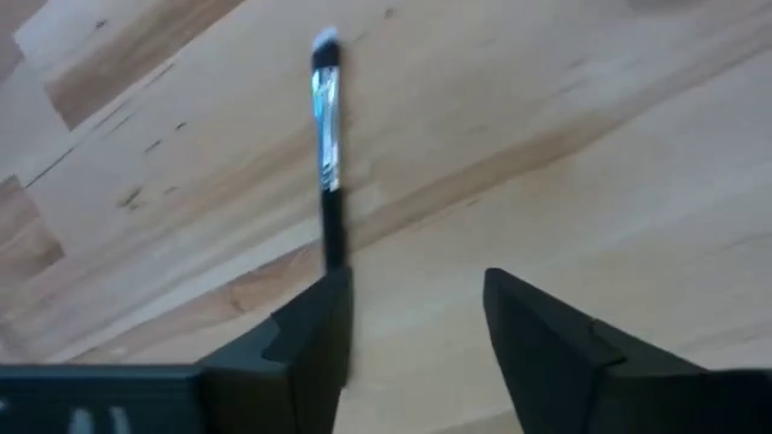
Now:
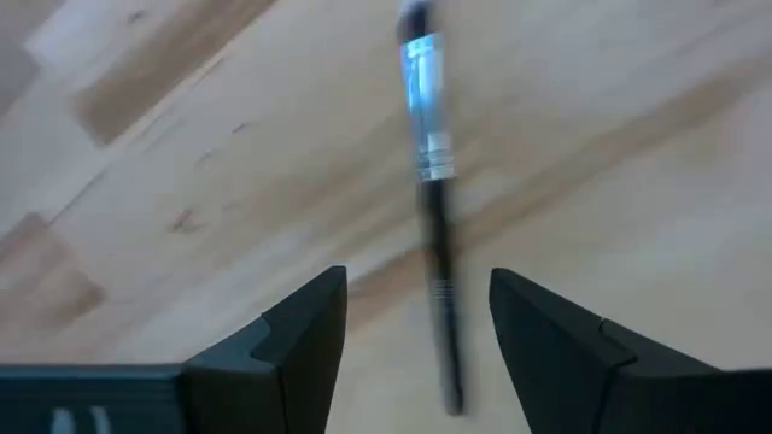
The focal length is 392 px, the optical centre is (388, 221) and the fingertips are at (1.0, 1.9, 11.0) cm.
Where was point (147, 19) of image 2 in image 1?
[109, 27]
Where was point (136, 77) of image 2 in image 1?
[98, 74]
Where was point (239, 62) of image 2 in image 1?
[184, 70]
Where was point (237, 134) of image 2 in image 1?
[178, 131]
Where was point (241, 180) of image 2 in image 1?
[178, 170]
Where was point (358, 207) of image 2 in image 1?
[269, 203]
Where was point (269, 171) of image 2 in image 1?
[201, 165]
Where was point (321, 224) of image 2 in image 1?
[238, 214]
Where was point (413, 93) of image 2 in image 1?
[318, 114]
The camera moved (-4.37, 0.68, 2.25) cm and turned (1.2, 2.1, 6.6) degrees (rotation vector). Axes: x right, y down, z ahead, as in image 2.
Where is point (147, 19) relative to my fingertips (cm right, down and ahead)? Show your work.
Same point in image 1: (109, 27)
Lens distortion: small
Corrected for the turn = (109, 27) rotated by (-1.2, -2.1, -6.6) degrees = (69, 66)
Parallax in x = 69 - 147 = -78 px
Pixels from centre = 69 - 388 = -319 px
Depth = (focal length * move right - pixels from centre * move ahead) / parallax = (392 * (-4.37) - (-319) * 2.25) / (-78) = (-1713.04 - (-717.75)) / (-78) = -995.29 / (-78) = 12.8 cm
Right of the camera = (x - centre x) * depth / focal length = (147 - 388) * 12.8 / 392 = -7.9 cm
Down from the camera = (y - centre y) * depth / focal length = (19 - 221) * 12.8 / 392 = -6.6 cm
From the fingertips = (right, down, depth) - fingertips = (-7.9, -6.6, 12.8) - (1.0, 1.9, 11.0) = (-8.9, -8.5, 1.8) cm
Between the fingers? no
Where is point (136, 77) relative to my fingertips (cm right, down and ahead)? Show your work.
Same point in image 1: (98, 74)
Lens distortion: small
Corrected for the turn = (98, 74) rotated by (-1.2, -2.1, -6.6) degrees = (62, 115)
Parallax in x = 62 - 136 = -74 px
Pixels from centre = 62 - 388 = -326 px
Depth = (focal length * move right - pixels from centre * move ahead) / parallax = (392 * (-4.37) - (-326) * 2.25) / (-74) = (-1713.04 - (-733.5)) / (-74) = -979.54 / (-74) = 13.2 cm
Right of the camera = (x - centre x) * depth / focal length = (136 - 388) * 13.2 / 392 = -8.5 cm
Down from the camera = (y - centre y) * depth / focal length = (77 - 221) * 13.2 / 392 = -4.8 cm
From the fingertips = (right, down, depth) - fingertips = (-8.5, -4.8, 13.2) - (1.0, 1.9, 11.0) = (-9.5, -6.7, 2.2) cm
Between the fingers? no
